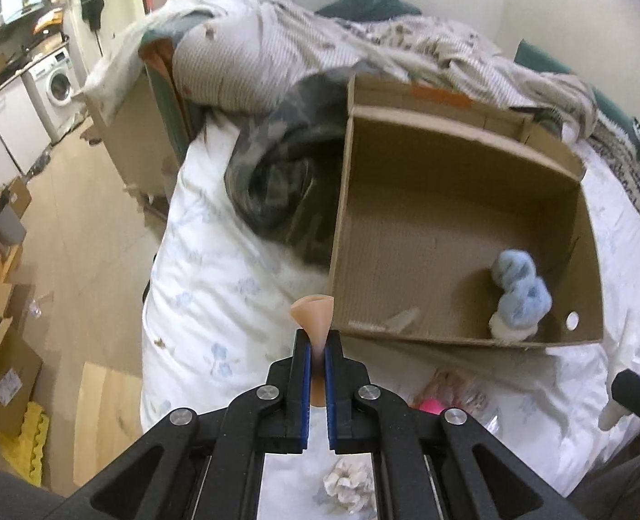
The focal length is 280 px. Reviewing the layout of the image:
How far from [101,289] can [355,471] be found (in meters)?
1.016

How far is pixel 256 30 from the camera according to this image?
0.395 meters

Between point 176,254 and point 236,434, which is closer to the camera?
point 236,434

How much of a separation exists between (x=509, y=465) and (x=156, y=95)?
0.617 metres

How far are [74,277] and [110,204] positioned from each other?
0.385 m

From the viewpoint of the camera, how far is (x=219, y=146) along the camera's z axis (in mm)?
419

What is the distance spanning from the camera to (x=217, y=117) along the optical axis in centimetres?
46.4

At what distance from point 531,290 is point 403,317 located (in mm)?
144

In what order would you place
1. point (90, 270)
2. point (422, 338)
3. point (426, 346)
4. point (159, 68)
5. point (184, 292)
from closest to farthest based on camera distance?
point (422, 338)
point (426, 346)
point (184, 292)
point (159, 68)
point (90, 270)

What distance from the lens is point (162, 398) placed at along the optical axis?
0.680 feet

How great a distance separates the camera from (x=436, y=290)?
0.276 meters

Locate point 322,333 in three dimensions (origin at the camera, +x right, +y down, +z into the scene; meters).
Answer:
(0.001, 0.030, 0.112)

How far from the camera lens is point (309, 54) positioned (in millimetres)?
417

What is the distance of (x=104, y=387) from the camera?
1.556 ft

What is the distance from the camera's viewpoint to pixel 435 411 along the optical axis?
186mm

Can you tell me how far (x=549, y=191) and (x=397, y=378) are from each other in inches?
10.83

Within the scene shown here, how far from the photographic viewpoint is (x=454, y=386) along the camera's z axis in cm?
22.3

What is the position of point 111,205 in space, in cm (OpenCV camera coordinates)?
(-94.2, -25.2, 100.2)

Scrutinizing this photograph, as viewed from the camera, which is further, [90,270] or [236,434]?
[90,270]

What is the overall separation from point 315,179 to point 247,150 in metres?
0.085

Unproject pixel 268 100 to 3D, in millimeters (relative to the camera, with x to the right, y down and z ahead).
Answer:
(-82, -259, 398)

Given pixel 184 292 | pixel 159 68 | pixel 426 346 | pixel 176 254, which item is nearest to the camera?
pixel 426 346

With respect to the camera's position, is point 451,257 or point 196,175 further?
point 196,175
